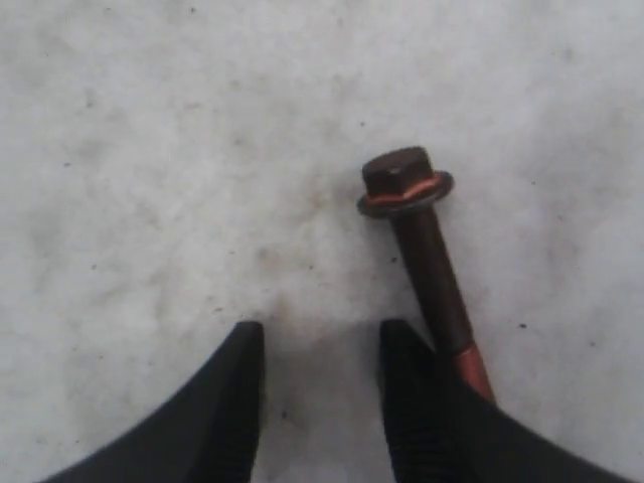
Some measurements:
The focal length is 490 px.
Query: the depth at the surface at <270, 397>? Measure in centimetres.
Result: 13.2 cm.
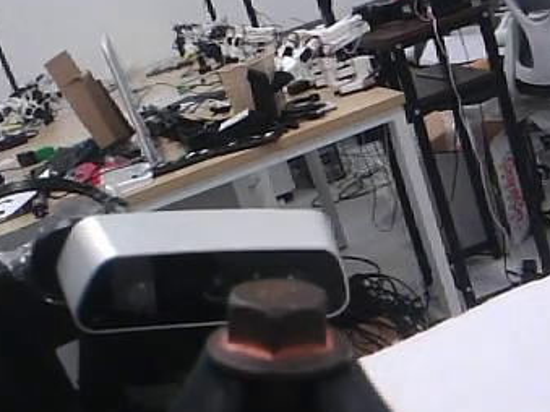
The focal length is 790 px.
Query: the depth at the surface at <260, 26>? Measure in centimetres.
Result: 326.9 cm.
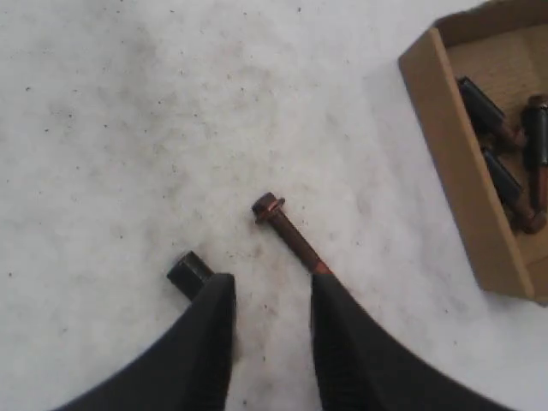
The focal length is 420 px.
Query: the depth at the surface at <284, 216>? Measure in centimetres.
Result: 22.9 cm.
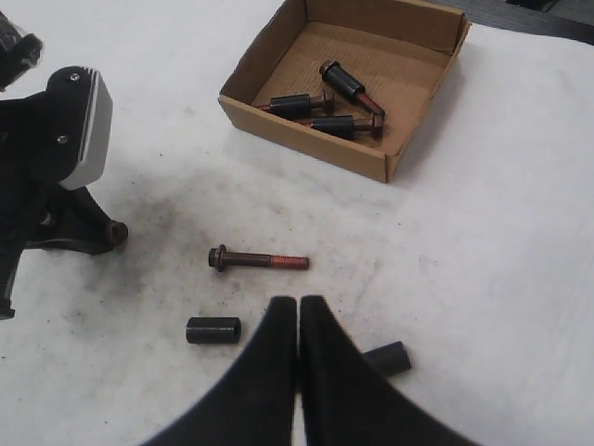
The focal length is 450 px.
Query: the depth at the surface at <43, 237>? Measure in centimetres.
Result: 30.2 cm.
